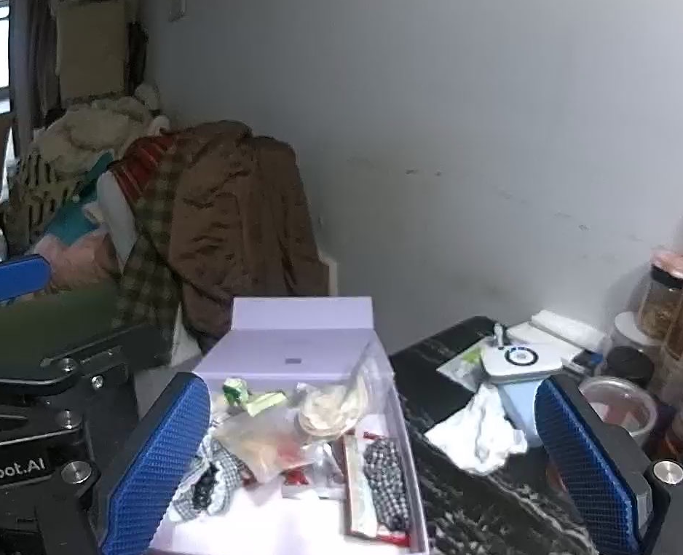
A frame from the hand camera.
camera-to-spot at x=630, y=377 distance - 37.5 centimetres
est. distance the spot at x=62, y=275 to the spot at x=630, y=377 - 119.3 centimetres
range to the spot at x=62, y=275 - 100.1 centimetres
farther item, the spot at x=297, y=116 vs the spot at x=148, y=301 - the spot at x=297, y=116
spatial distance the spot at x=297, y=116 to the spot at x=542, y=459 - 92.8 centimetres
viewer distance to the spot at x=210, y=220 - 86.0 centimetres
